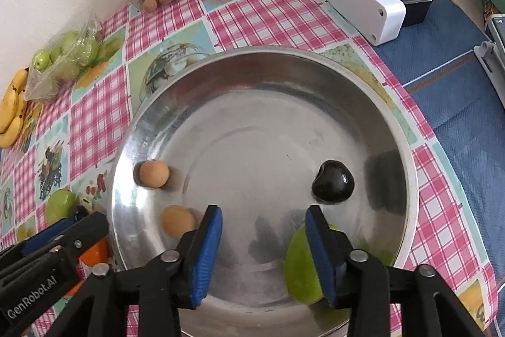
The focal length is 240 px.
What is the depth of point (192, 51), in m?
0.246
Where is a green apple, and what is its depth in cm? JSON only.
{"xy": [302, 268], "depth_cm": 12.9}
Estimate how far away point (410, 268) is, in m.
0.136
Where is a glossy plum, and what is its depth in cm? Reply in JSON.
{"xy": [332, 182], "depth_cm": 15.0}
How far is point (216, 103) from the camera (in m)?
0.209
